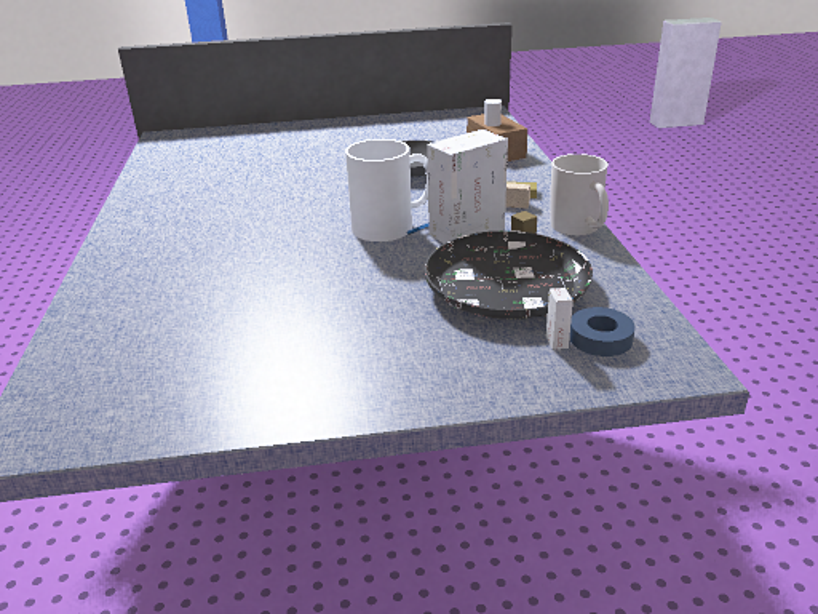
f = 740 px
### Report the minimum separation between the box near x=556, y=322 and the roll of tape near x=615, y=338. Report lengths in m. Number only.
0.006

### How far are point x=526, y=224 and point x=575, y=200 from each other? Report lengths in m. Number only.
0.072

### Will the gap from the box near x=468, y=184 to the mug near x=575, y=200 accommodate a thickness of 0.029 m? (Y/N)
Y

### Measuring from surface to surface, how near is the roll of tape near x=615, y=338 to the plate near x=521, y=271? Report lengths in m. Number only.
0.015

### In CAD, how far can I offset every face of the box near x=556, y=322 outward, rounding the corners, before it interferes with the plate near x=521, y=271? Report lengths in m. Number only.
0.016

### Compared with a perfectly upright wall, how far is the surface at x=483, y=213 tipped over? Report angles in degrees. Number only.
0

